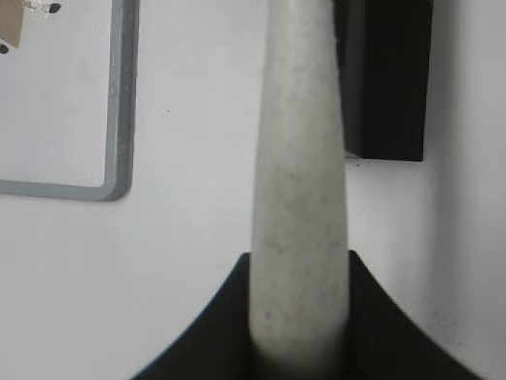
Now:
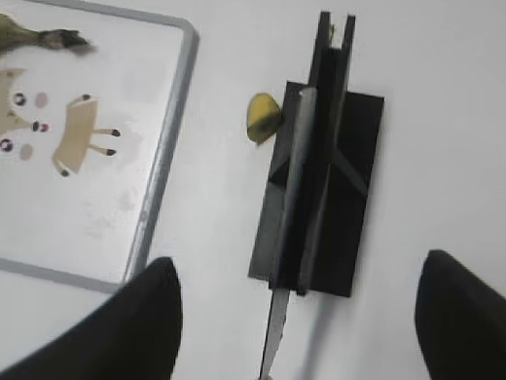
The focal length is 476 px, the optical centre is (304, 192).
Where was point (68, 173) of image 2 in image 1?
[7, 49]
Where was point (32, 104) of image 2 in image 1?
out of view
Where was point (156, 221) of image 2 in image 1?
[134, 96]
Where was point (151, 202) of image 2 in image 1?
[120, 65]
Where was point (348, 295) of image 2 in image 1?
[421, 159]
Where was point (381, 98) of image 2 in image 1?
out of view
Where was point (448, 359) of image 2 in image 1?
on the gripper
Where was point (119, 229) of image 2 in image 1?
[86, 113]
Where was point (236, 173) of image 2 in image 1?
[231, 8]
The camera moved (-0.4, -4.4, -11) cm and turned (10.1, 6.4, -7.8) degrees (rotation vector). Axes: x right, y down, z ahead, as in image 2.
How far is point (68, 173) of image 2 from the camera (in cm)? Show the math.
Same point in image 1: (7, 49)
Lens distortion: small
With the camera's turn undone = (7, 49) rotated by (-10.1, -6.4, 7.8) degrees = (-39, 86)
Parallax in x = -39 - 68 = -107 px
Pixels from centre = -39 - 304 = -343 px
Depth = (focal length * move right - pixels from centre * move ahead) / parallax = (476 * (-0.4) - (-343) * (-11)) / (-107) = (-190.4 - 3773) / (-107) = -3963.4 / (-107) = 37.0 cm
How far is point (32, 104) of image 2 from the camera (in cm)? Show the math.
Same point in image 1: out of view, so can't triangulate
Depth by eye ~ 37.9 cm
